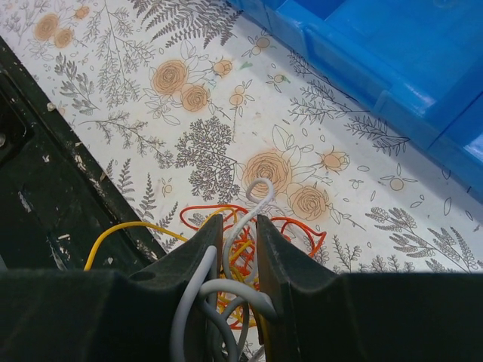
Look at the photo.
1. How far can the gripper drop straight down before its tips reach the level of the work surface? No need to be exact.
The drop is 9 cm.
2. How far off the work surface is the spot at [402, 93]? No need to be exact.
It's 5 cm up.
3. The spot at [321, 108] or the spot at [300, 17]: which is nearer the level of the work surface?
It's the spot at [321, 108].
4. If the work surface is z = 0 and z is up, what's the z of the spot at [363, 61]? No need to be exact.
Its height is 5 cm.
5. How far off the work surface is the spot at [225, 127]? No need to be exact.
Its height is 0 cm.
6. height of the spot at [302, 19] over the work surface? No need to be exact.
It's 6 cm up.
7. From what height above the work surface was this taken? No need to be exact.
It's 23 cm up.
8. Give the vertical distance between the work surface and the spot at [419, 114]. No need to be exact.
Its height is 5 cm.
